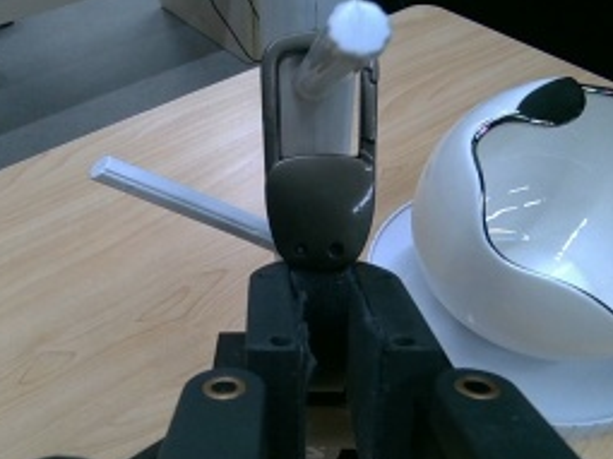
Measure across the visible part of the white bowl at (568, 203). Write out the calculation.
Actual span ≈ 12.0 cm
Edges: (568, 80), (568, 356)
Span in the image = 356 − 80 = 276 px
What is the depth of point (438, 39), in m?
0.50
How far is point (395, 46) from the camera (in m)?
0.49
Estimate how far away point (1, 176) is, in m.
0.39
